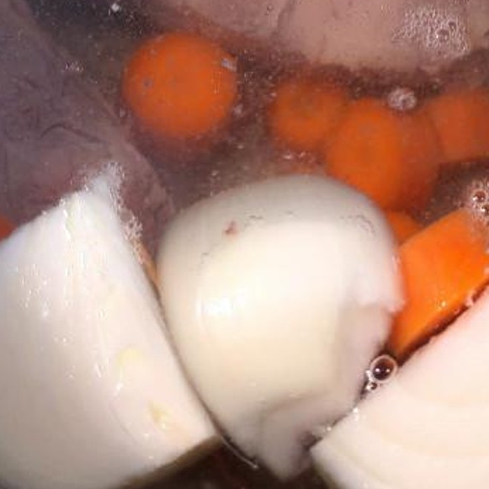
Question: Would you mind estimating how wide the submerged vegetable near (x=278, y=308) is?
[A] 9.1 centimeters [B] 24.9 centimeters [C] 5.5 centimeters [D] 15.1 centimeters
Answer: C

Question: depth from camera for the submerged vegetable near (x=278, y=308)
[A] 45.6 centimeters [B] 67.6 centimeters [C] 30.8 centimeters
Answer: C

